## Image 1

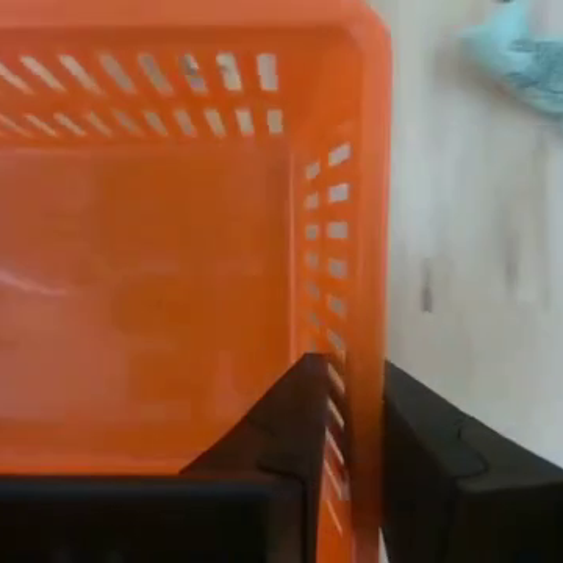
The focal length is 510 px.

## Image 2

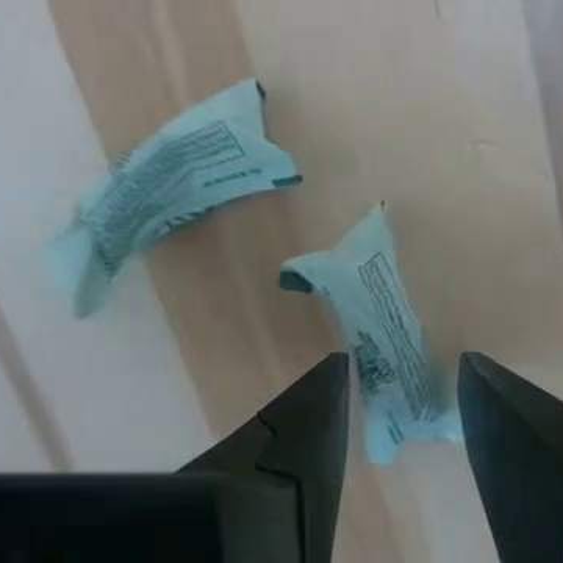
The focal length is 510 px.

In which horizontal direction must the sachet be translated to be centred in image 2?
Left.

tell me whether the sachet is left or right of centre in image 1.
Right.

